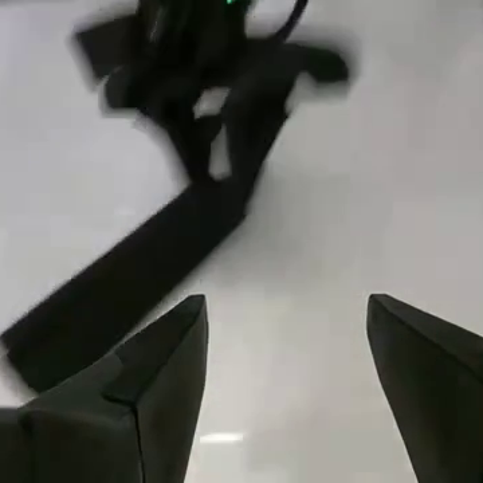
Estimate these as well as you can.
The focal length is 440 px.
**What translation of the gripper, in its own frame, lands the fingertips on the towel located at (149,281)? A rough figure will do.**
Left: 4 inches, down: 4 inches, forward: 9 inches.

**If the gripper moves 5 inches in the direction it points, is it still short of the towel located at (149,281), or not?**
Yes.

